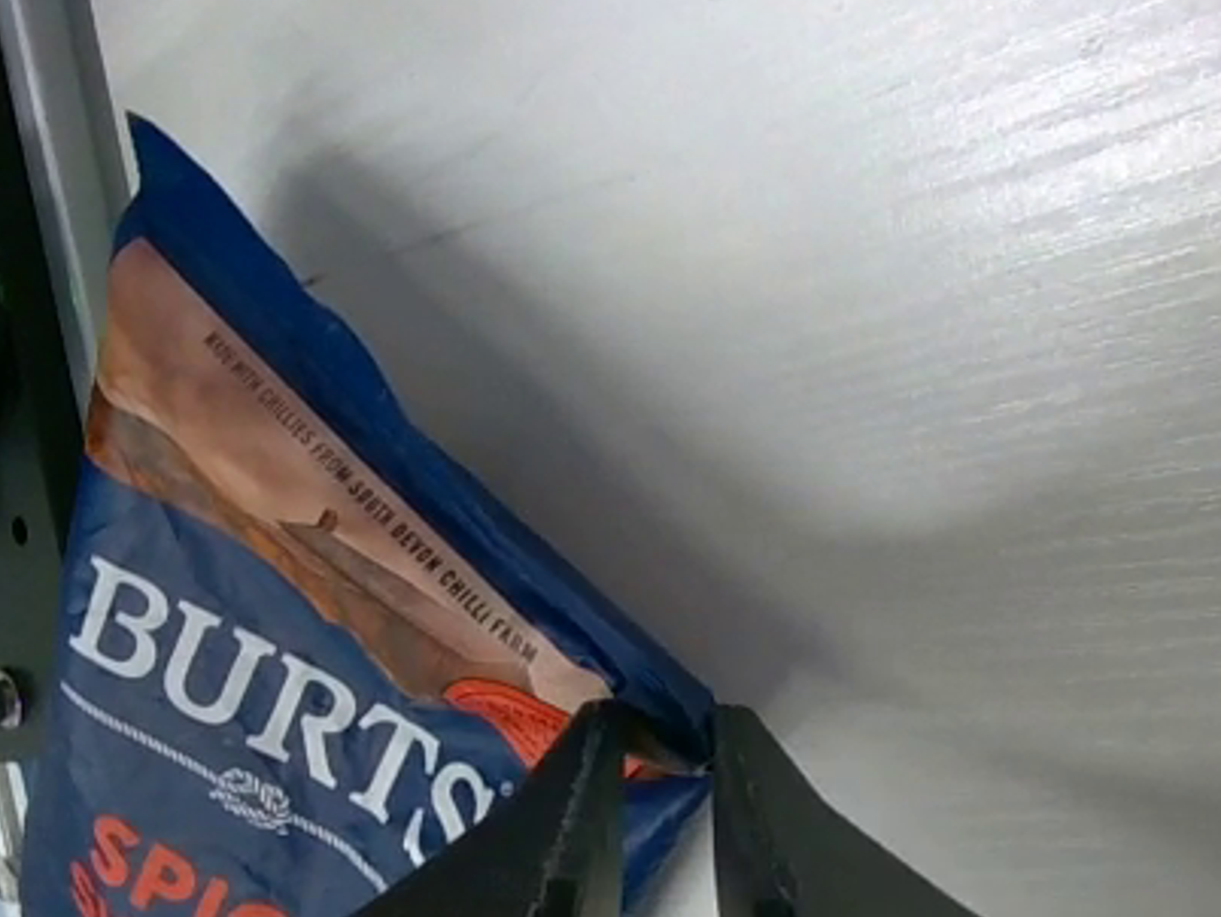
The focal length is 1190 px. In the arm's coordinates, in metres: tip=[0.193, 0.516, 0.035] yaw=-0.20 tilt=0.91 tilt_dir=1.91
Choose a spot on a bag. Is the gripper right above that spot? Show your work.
Bag: at (323, 651)
Where the gripper would land: (669, 723)
Gap right in the picture: about -0.051 m
Gap up in the picture: about 0.006 m
Picture right, in the arm's axes = (cos(yaw), sin(yaw)) = (cos(-0.20), sin(-0.20)) = (0.980, -0.199)
Picture up, in the arm's axes = (-sin(yaw), cos(yaw)) = (0.199, 0.980)
Move = gap right * picture right + gap up * picture up = -0.051 * (0.980, -0.199) + 0.006 * (0.199, 0.980) = (-0.049, 0.016) m
Target = tip + move = (0.193, 0.516) + (-0.049, 0.016) = (0.144, 0.532) m
Length of the move = sqrt((-0.049)^2 + 0.016^2) = 0.052 m
Lined up (within 0.02 m)? 0.052 >= 0.02, so no
